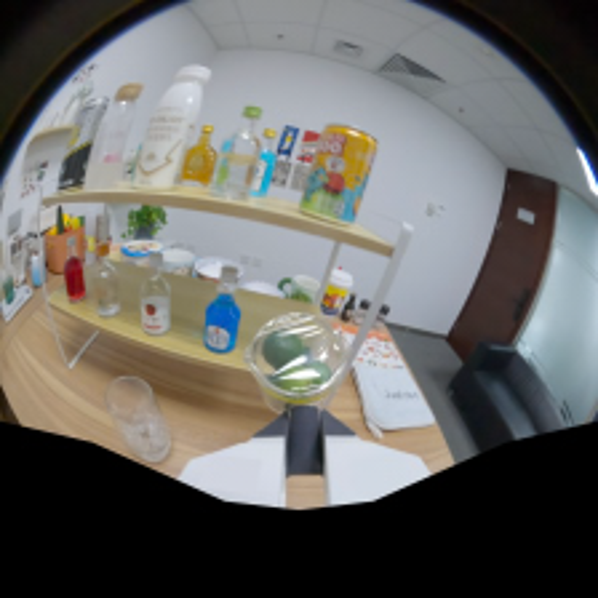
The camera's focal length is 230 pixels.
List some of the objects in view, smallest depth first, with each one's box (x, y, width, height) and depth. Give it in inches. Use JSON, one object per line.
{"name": "clear glass bottle", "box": [224, 107, 38, 93], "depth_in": 6.7}
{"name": "yellow beverage can", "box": [299, 125, 77, 99], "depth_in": 6.8}
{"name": "clear glass bottle", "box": [211, 139, 21, 59], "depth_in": 6.8}
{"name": "clear glass bottle", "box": [93, 243, 27, 75], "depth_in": 8.3}
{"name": "clear drinking glass", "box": [104, 376, 67, 86], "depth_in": 8.6}
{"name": "clear glass bottle", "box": [139, 254, 32, 82], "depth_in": 8.7}
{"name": "clear glass bottle", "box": [203, 267, 37, 85], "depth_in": 9.2}
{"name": "clear glass bottle", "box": [182, 125, 34, 62], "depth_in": 9.6}
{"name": "clear glass bottle", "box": [251, 128, 27, 70], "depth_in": 10.6}
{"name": "clear glass bottle", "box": [374, 304, 16, 27], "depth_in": 29.3}
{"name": "clear glass bottle", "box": [352, 299, 19, 27], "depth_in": 29.4}

